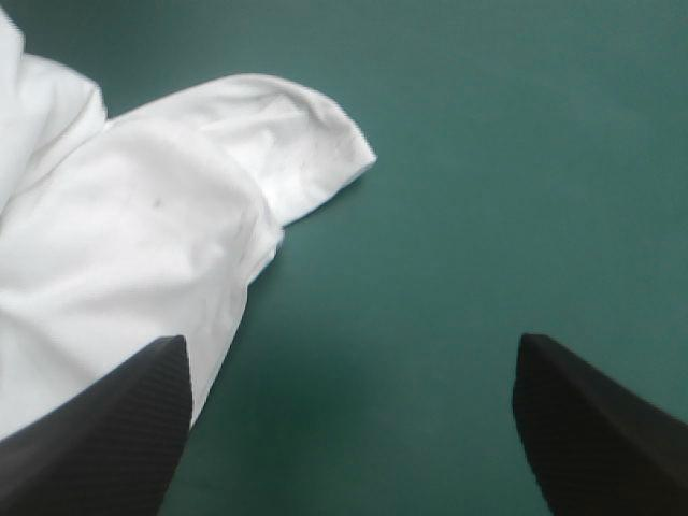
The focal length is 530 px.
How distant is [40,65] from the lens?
0.265 meters

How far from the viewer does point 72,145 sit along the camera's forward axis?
25.9cm

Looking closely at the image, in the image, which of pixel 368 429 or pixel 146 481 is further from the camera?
pixel 368 429

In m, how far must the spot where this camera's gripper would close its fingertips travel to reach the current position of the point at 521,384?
0.038

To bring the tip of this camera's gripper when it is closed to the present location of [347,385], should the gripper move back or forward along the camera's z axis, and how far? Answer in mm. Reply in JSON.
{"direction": "forward", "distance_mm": 133}

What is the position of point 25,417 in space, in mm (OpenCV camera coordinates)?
(-137, 79, 230)

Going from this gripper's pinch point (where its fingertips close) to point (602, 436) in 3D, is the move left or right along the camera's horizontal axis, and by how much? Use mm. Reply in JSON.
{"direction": "right", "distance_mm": 40}

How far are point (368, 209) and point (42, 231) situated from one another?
155 millimetres

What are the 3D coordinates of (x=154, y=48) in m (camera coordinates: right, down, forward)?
(-0.098, -0.096, 0.279)

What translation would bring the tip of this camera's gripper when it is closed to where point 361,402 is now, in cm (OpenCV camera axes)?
(0.7, 4.9, 13.2)

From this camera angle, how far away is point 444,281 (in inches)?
10.76

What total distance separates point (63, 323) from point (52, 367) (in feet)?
0.064

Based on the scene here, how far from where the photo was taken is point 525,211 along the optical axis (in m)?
0.288

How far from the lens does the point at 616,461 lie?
80 millimetres

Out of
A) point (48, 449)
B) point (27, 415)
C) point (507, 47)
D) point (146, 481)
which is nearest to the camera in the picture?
point (48, 449)

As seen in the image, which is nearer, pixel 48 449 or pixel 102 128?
pixel 48 449

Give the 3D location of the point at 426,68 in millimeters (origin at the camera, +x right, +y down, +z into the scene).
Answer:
(47, -93, 299)

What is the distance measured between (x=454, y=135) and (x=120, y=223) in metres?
0.177

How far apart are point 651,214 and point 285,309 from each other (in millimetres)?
208

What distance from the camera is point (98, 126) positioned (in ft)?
0.863

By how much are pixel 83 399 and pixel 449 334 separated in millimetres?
203

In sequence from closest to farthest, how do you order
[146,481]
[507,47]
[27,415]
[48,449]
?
[48,449] < [146,481] < [27,415] < [507,47]

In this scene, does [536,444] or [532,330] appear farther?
[532,330]

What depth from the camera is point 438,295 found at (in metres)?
0.271

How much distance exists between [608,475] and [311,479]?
0.187 metres

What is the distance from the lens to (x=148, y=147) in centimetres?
25.6

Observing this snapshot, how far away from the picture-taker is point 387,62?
0.974ft
